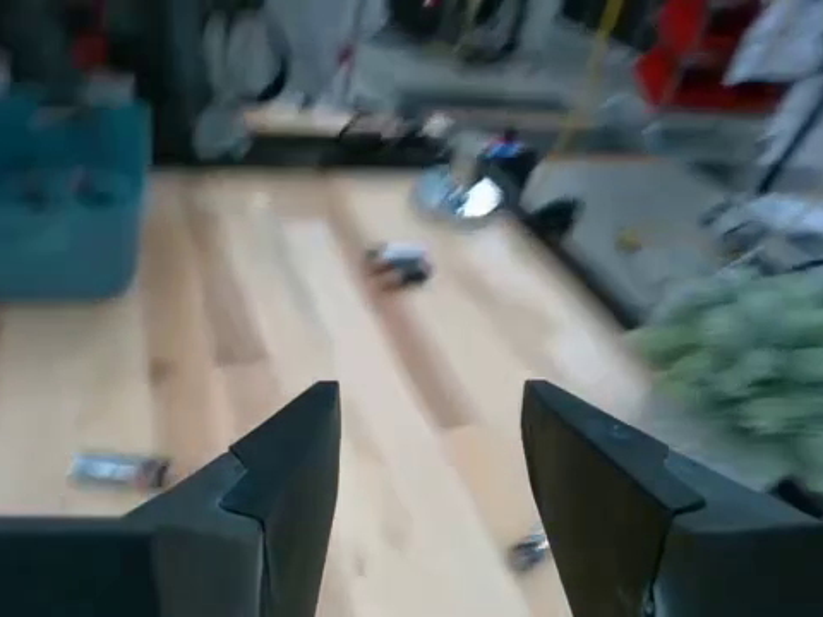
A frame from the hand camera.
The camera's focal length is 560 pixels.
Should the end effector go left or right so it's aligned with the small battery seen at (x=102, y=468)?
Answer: It's left for the small battery seen at (x=102, y=468).
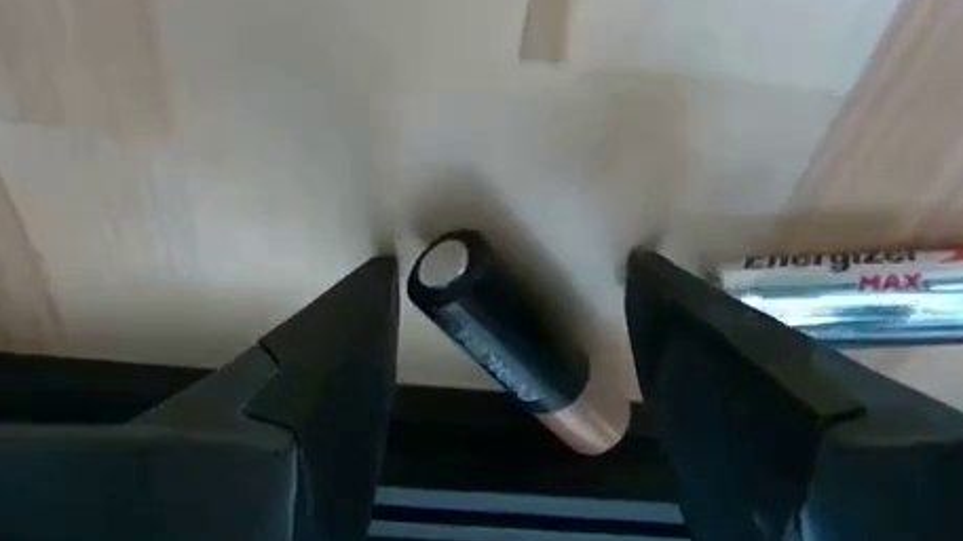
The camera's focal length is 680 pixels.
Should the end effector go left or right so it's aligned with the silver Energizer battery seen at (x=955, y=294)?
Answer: It's right for the silver Energizer battery seen at (x=955, y=294).
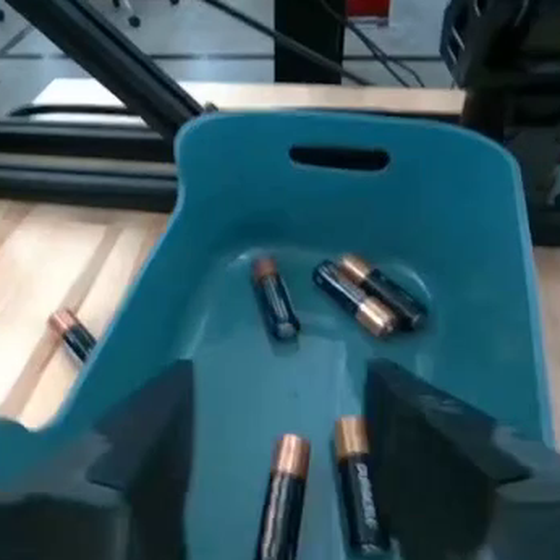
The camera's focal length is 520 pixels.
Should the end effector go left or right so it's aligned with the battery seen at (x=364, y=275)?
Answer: It's right for the battery seen at (x=364, y=275).
